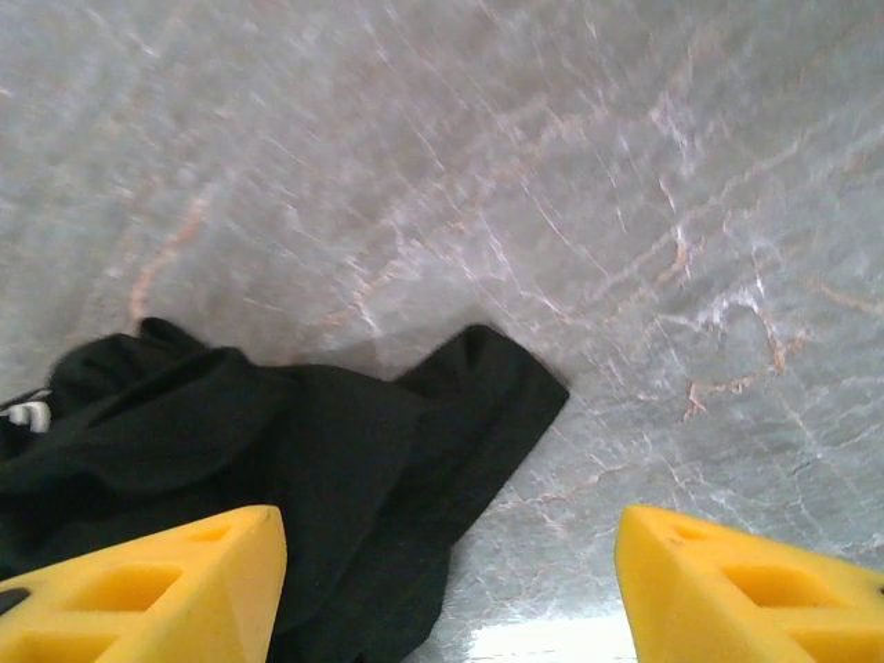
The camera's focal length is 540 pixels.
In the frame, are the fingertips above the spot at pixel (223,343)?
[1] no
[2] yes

1

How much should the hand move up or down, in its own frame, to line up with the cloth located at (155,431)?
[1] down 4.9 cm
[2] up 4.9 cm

1

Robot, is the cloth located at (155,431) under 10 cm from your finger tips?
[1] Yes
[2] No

2

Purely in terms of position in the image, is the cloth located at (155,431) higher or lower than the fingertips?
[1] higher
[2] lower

1

